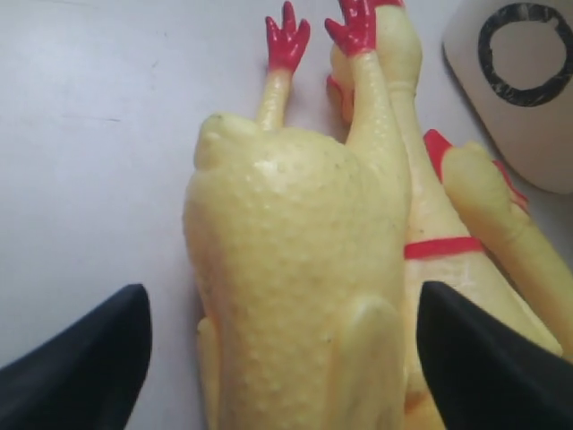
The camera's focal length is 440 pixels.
| alignment offset from the gripper axis to the yellow rubber chicken located at (295, 219) | right 4 mm, up 21 mm |
| the yellow rubber chicken located at (295, 219) axial distance ahead of gripper | 16 mm |
